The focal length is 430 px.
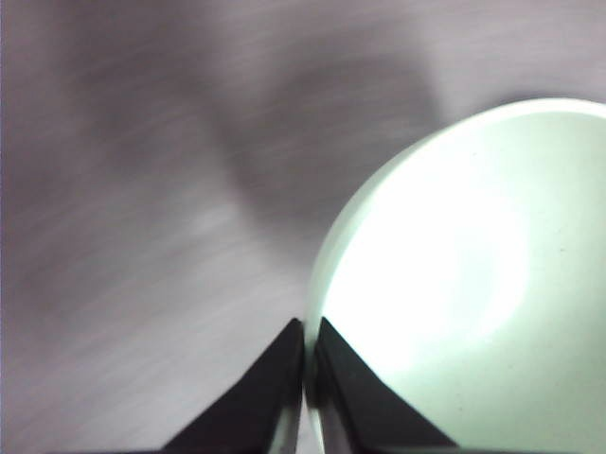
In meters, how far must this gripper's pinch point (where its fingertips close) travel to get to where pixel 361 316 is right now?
0.032

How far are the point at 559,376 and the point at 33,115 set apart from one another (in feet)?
0.859

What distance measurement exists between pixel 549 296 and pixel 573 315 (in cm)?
1.0

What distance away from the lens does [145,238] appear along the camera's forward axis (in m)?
0.230

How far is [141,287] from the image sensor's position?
0.229 m

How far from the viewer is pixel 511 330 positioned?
0.554 feet

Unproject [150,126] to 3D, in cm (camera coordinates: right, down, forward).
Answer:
(-8.5, -5.4, 23.0)

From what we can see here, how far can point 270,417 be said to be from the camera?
0.075 meters

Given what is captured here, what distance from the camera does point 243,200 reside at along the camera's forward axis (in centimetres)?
24.4

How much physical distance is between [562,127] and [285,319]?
0.572 feet

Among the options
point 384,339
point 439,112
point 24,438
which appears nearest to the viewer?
point 384,339

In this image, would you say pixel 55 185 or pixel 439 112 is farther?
pixel 439 112

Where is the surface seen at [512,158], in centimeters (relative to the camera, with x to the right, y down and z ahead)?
(6.4, -2.2, 13.7)

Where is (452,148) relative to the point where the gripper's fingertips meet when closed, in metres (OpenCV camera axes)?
(0.042, -0.054, 0.007)

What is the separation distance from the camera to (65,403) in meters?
0.220

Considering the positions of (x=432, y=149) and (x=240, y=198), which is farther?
(x=240, y=198)

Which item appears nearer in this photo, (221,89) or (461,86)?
(221,89)

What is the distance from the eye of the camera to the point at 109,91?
0.737 ft

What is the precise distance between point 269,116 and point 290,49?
4.2 centimetres

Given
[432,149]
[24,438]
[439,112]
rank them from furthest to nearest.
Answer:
[439,112]
[24,438]
[432,149]

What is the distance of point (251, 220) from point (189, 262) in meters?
0.041

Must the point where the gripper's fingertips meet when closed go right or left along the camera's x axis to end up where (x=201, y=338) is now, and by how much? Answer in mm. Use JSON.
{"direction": "left", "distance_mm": 61}

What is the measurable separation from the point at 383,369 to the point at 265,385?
0.268ft

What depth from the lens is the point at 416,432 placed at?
0.070 metres

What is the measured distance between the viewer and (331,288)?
5.45 inches

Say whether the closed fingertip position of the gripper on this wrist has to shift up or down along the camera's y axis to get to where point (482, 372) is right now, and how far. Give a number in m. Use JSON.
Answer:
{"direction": "down", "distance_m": 0.026}

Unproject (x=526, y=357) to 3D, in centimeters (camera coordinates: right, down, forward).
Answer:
(8.3, 5.0, 16.5)
